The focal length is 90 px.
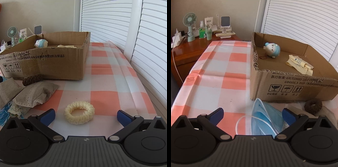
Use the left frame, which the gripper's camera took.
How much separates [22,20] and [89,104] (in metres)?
1.066

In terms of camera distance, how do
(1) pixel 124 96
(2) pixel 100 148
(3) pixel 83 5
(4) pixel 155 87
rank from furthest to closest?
(3) pixel 83 5, (4) pixel 155 87, (1) pixel 124 96, (2) pixel 100 148

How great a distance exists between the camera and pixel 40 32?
2.121 feet

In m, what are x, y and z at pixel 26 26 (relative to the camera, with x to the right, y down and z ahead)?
(-0.594, -0.592, 0.729)

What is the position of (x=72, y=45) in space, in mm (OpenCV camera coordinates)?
(-45, -152, 363)

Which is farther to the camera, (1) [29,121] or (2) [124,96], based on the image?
(2) [124,96]

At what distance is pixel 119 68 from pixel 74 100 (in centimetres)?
16.4

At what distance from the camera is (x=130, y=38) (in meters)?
0.312

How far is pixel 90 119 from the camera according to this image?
13.4 centimetres

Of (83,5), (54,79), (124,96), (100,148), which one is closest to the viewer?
(100,148)

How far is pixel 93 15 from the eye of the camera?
1.974ft

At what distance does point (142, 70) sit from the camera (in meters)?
0.304

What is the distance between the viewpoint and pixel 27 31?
75.8cm

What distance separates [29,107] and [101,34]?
2.005 ft

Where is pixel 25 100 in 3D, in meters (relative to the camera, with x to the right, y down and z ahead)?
(-0.091, 0.025, 0.128)

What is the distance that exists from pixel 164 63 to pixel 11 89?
0.393 meters

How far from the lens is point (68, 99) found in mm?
174

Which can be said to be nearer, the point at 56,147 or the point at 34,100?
the point at 56,147

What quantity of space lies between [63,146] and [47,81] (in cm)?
18.7

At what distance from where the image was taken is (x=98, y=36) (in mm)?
617

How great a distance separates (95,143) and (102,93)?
0.139 metres

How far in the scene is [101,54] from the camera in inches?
13.09

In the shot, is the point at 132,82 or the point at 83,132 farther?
the point at 132,82
